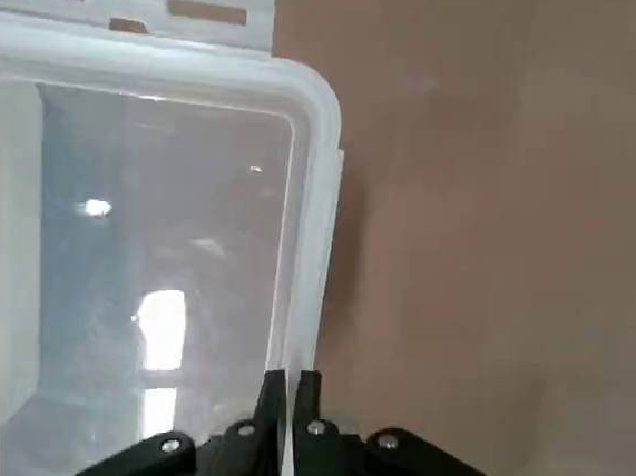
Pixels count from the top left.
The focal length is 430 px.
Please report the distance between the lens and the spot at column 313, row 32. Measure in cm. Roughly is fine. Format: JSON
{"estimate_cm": 25}
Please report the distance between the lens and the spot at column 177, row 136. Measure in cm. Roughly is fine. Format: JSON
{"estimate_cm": 22}
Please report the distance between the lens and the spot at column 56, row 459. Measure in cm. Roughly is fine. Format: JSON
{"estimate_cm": 25}
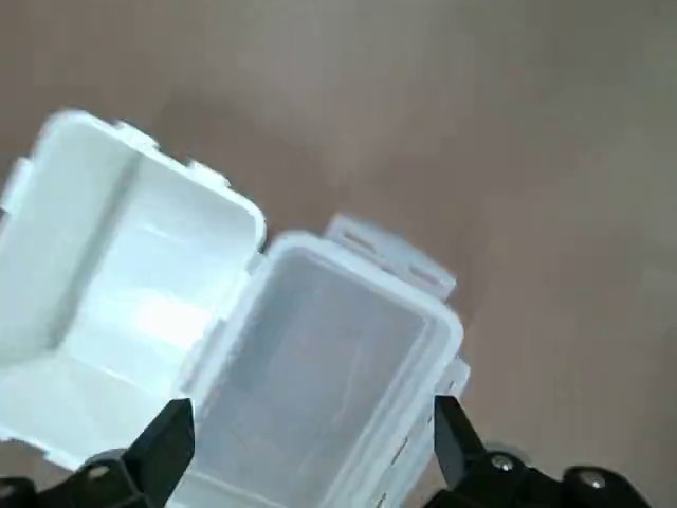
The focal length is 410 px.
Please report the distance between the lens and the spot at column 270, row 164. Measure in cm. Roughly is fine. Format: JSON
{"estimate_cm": 37}
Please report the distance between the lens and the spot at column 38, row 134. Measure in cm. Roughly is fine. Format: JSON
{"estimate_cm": 35}
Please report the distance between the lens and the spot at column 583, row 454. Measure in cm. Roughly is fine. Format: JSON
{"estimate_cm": 41}
